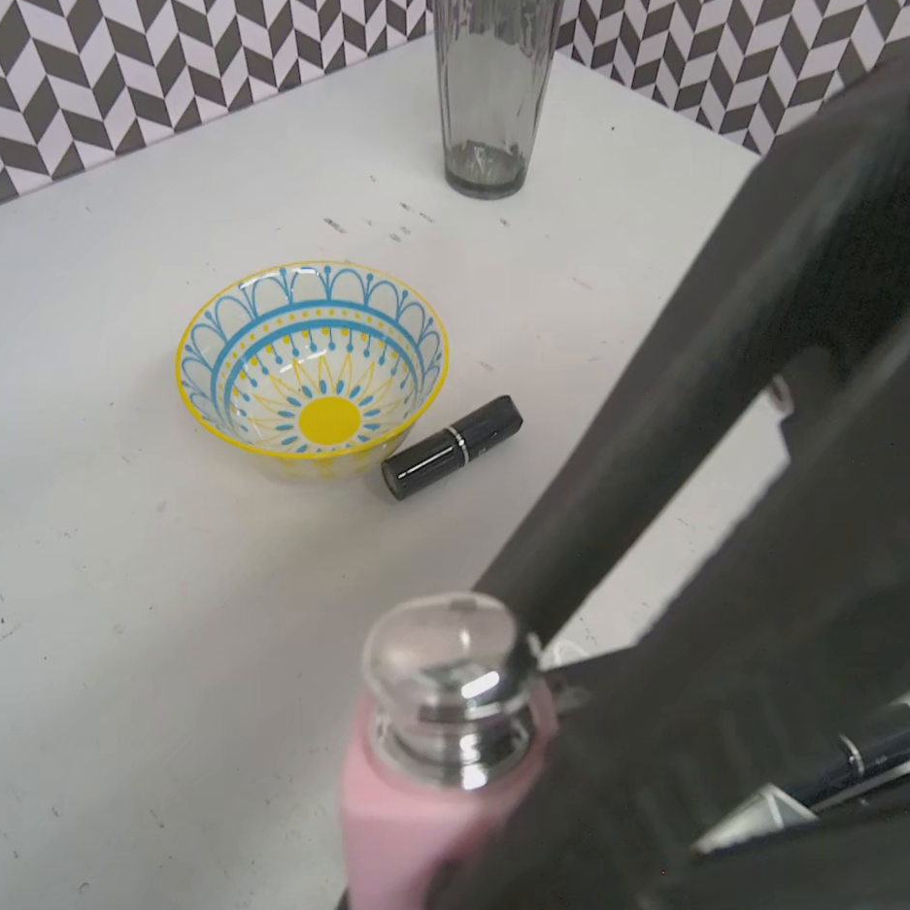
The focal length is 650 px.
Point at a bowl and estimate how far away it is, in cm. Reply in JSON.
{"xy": [318, 348], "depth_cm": 34.5}
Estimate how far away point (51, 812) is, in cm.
24.2
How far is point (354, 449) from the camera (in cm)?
28.5
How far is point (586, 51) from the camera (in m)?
0.614
